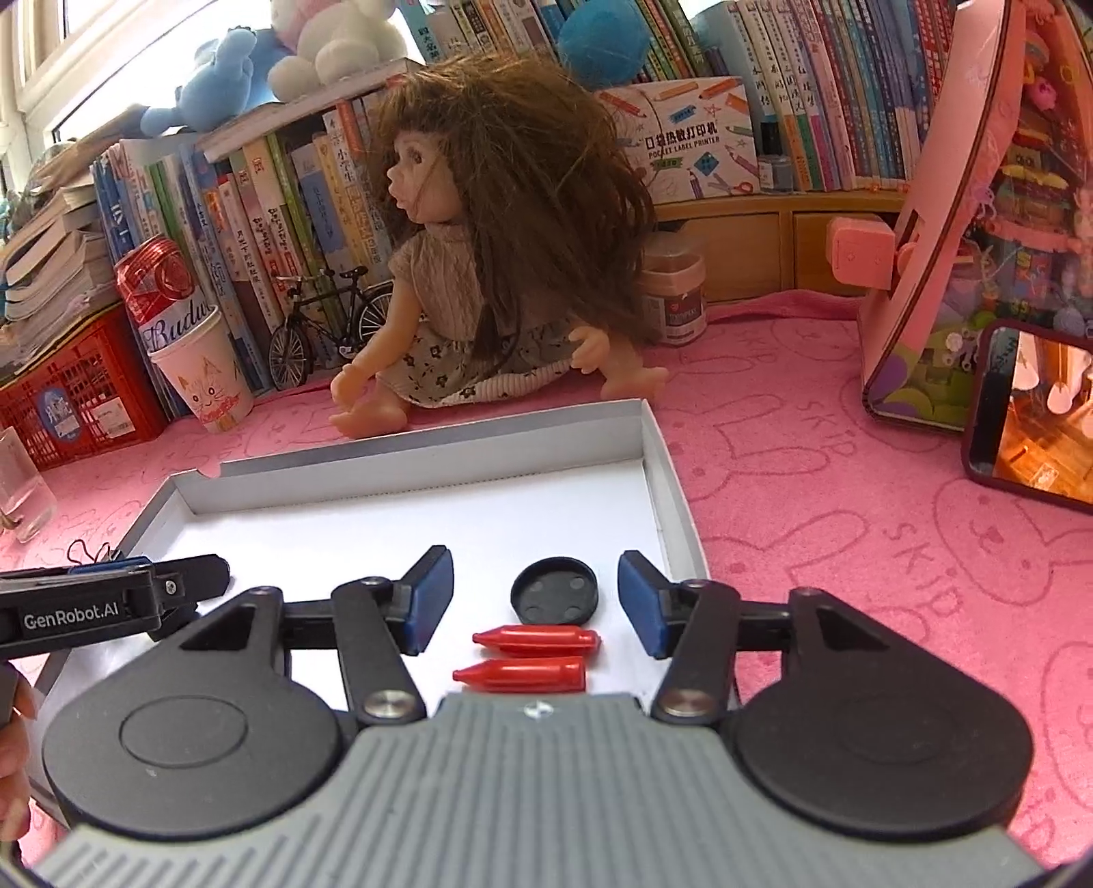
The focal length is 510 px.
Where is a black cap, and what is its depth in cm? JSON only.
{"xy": [553, 589], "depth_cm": 19.0}
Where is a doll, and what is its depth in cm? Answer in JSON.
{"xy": [490, 253], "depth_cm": 27.7}
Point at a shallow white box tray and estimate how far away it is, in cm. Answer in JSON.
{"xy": [436, 445], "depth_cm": 25.1}
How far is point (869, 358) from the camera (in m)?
0.231
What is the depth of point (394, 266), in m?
0.321
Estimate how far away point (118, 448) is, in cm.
43.6
